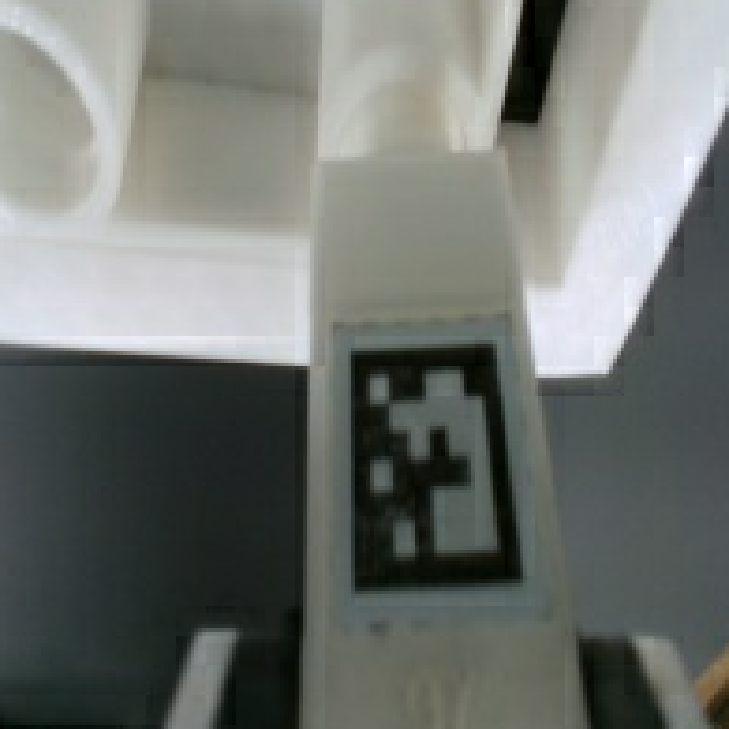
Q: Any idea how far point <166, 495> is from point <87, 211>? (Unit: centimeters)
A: 12 cm
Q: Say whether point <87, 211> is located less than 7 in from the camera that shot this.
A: Yes
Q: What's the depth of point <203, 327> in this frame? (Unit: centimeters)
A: 13 cm
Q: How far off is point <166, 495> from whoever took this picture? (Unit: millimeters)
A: 228 mm
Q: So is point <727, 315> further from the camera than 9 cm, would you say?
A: Yes
